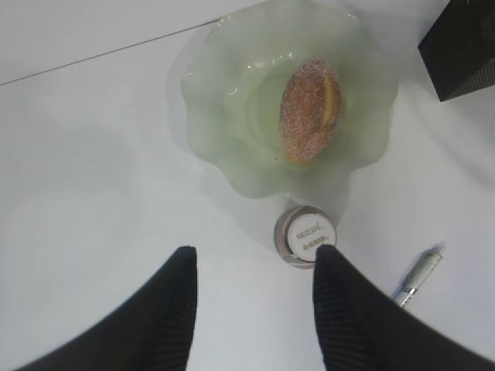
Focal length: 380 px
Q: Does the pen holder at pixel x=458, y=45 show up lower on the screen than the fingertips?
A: No
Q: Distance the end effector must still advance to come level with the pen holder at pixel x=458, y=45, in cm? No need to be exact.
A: About 28 cm
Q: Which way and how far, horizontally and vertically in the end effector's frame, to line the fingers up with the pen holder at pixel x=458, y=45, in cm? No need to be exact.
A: Right 19 cm; up 5 cm
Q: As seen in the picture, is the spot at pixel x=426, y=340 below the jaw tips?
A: Yes
